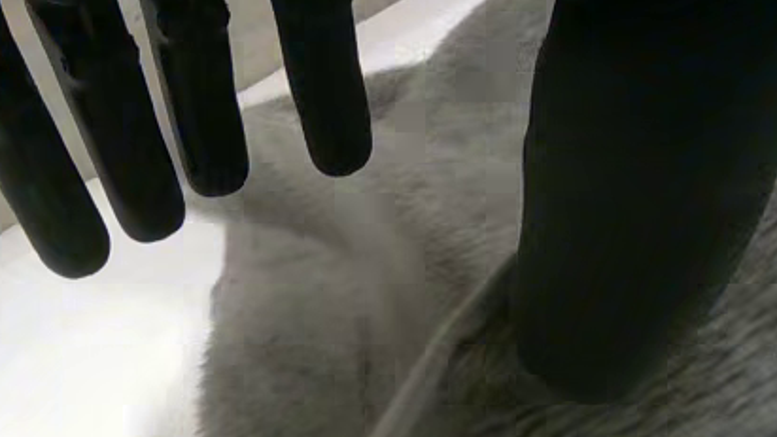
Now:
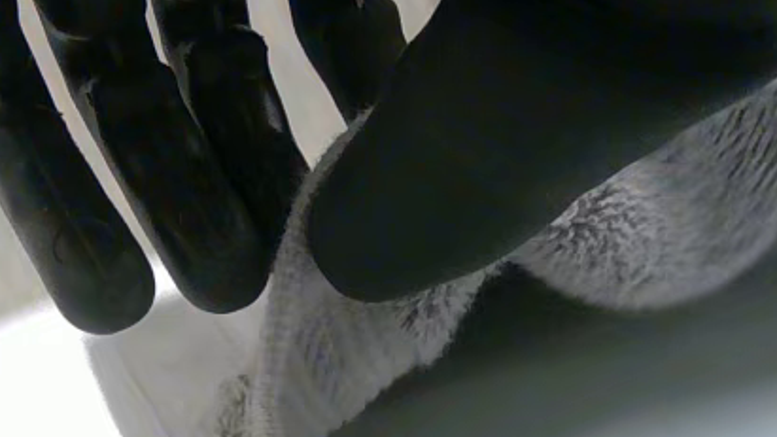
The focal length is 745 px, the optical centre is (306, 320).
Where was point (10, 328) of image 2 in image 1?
[11, 239]
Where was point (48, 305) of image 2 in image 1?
hidden
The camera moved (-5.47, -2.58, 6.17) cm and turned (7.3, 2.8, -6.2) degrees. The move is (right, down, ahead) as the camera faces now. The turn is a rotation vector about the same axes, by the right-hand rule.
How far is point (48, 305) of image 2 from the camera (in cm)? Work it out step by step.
Match in image 1: hidden, so can't triangulate
Depth: about 62.6 cm
